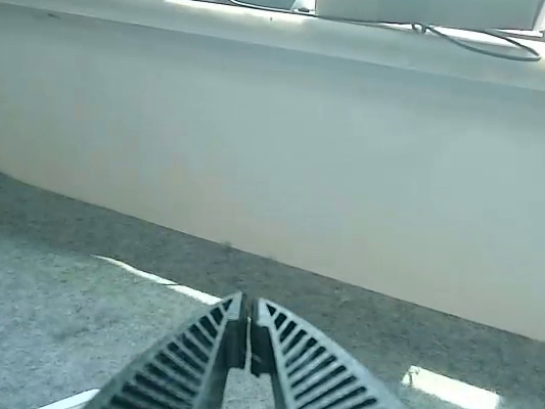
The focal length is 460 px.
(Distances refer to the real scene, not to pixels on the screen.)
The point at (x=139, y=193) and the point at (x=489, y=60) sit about 426 millimeters from each other.
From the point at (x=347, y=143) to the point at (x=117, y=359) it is 298 millimeters.
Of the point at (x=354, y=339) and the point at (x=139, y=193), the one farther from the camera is the point at (x=139, y=193).
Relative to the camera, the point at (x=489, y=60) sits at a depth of 381 millimeters.
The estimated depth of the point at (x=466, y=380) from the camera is 404 millimeters.
